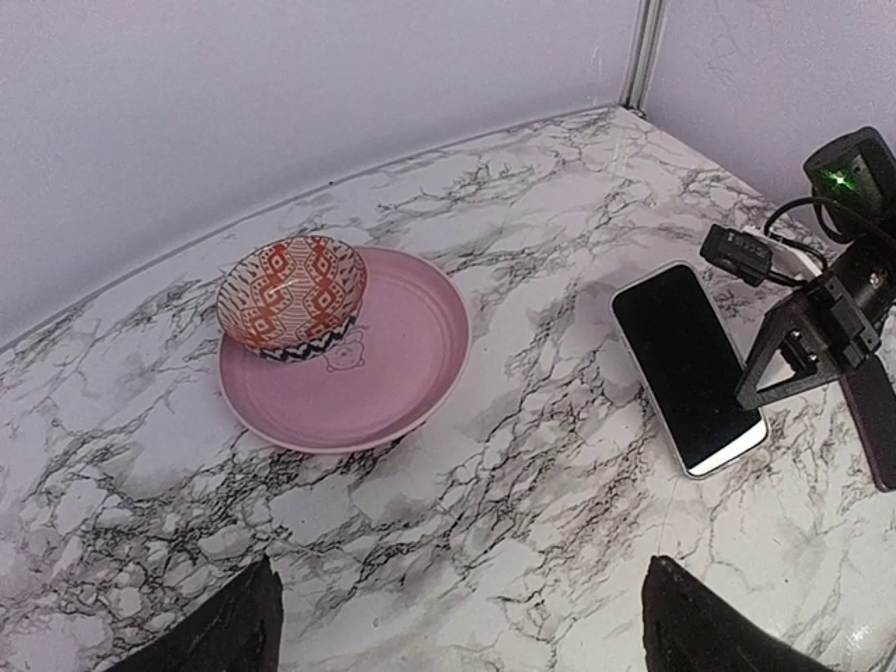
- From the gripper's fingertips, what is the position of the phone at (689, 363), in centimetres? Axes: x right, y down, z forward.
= (17.1, -4.0, 22.9)
